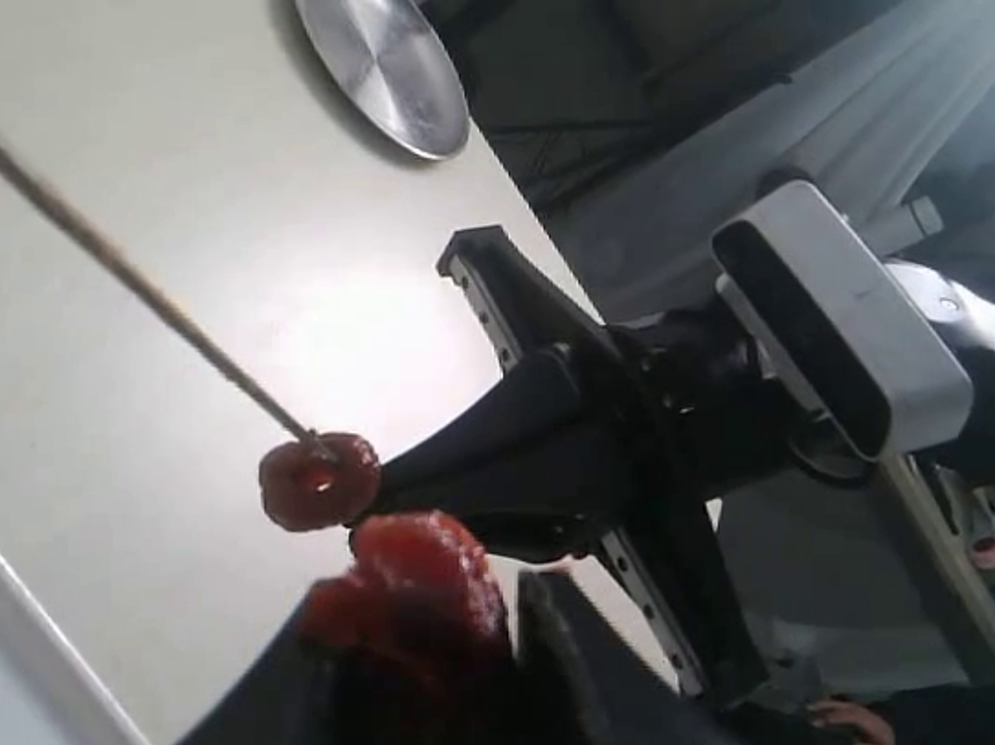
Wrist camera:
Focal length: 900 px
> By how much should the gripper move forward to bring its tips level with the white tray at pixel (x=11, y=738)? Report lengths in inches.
6.7 inches forward.
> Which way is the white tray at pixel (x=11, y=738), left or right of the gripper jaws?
left
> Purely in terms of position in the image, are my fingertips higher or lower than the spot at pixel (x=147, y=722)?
Higher.
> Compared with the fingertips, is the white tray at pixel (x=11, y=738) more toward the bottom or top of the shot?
Bottom.
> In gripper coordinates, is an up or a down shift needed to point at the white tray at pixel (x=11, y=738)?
Down.
